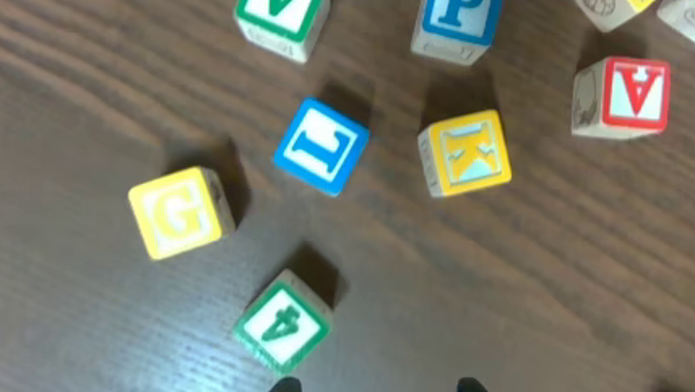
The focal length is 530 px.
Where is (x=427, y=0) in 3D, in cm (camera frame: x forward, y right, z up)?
(21.6, 3.3, 7.9)

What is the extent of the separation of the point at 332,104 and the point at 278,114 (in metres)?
0.025

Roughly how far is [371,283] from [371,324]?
0.019 metres

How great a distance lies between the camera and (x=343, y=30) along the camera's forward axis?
24.6 centimetres

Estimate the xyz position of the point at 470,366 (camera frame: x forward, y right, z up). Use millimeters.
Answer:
(245, 58, -81)

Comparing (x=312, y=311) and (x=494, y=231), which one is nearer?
(x=312, y=311)

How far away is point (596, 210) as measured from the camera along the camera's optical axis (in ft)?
0.811

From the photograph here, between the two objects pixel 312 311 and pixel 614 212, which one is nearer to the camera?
pixel 312 311

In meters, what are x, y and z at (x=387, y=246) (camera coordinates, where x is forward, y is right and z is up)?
(0.245, 0.019, -0.024)

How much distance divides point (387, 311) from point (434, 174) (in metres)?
0.069

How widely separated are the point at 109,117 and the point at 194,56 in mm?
47

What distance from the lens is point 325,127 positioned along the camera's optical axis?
0.704 ft

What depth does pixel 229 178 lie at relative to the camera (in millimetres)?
244

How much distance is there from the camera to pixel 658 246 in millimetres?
248

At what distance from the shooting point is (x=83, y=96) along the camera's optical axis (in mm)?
243

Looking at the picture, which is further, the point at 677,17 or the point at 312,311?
the point at 677,17

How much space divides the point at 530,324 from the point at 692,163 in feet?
0.366

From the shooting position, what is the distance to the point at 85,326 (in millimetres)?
241

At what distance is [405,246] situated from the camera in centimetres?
24.5

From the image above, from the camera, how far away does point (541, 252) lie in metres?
0.246

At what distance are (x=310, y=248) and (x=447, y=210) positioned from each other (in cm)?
6.6
